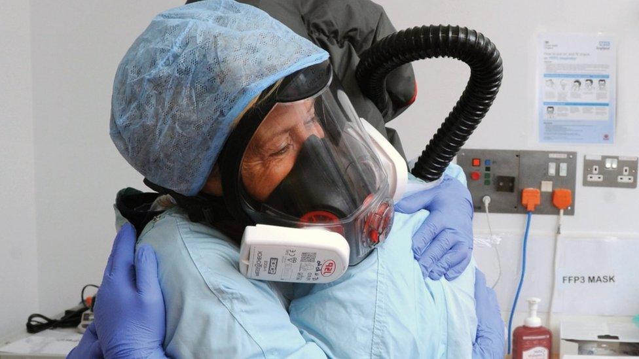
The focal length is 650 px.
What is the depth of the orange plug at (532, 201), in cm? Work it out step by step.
Edge pixels: (530, 187), (530, 211)
Physical size ≈ 7.4 cm
Apparent size = 211 − 187 = 24 px
Depth = focal length × physical size / apparent size = 650 × 7.4 / 24 = 200.4 cm
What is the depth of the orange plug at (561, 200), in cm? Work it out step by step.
Edge pixels: (562, 188), (562, 210)
Physical size ≈ 6.7 cm
Apparent size = 210 − 188 = 22 px
Depth = focal length × physical size / apparent size = 650 × 6.7 / 22 = 198.0 cm
